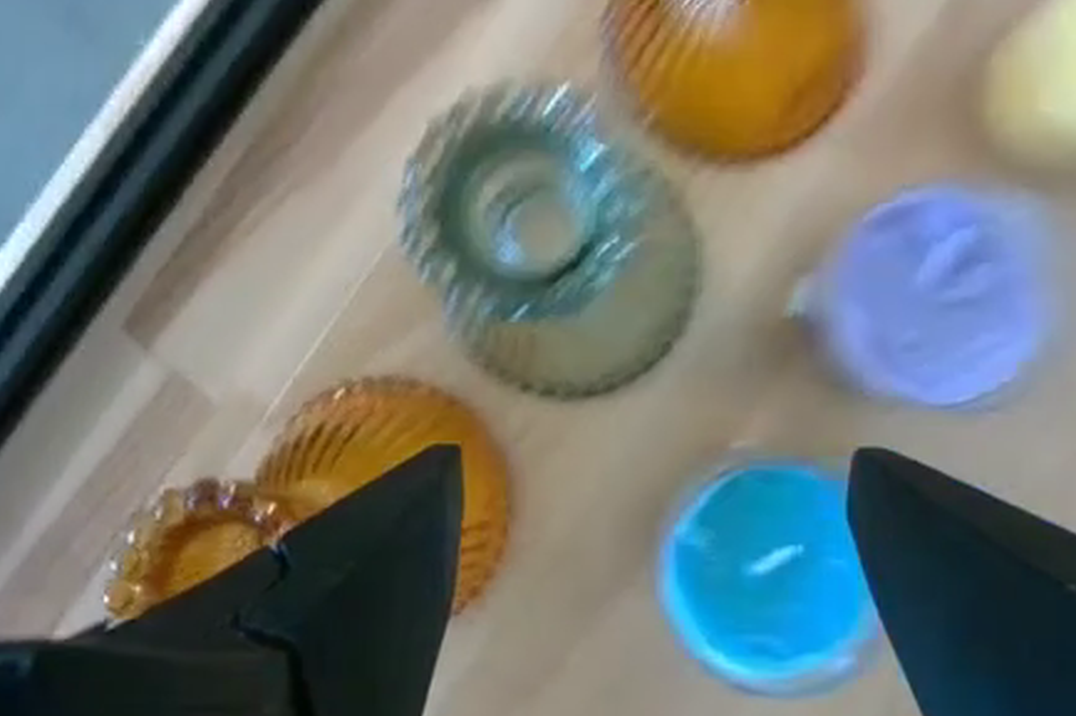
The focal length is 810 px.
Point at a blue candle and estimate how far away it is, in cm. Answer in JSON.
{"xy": [759, 583], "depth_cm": 18.4}
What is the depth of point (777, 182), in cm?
23.6
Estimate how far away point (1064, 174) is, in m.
0.226
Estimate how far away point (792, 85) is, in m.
0.217
